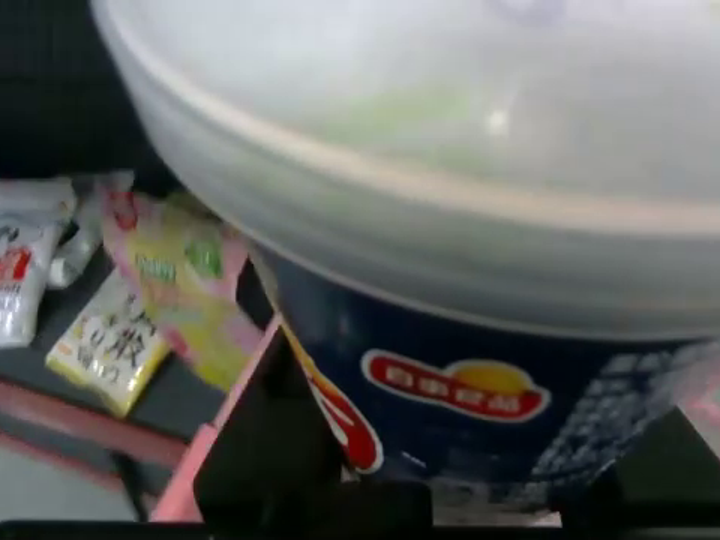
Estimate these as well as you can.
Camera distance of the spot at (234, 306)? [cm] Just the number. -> 34.1
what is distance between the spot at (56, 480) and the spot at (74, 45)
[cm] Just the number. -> 85.6
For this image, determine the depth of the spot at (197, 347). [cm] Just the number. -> 42.1
